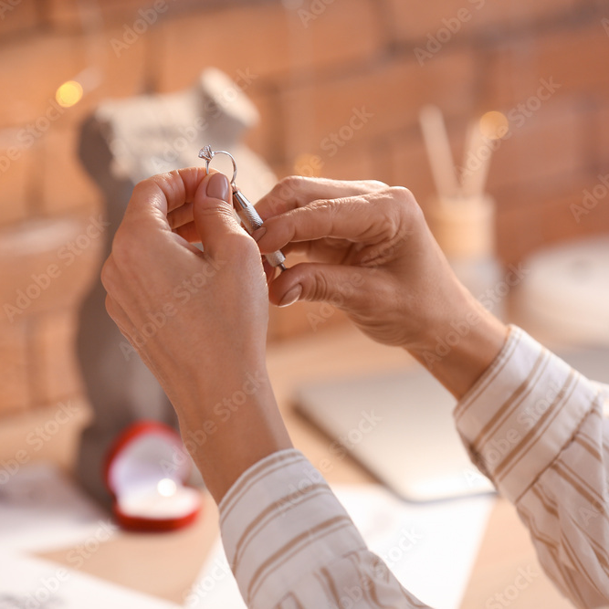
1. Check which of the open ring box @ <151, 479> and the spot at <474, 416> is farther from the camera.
the open ring box @ <151, 479>
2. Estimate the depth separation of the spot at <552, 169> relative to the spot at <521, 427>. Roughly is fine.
about 22 inches
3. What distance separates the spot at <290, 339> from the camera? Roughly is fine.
about 46 inches
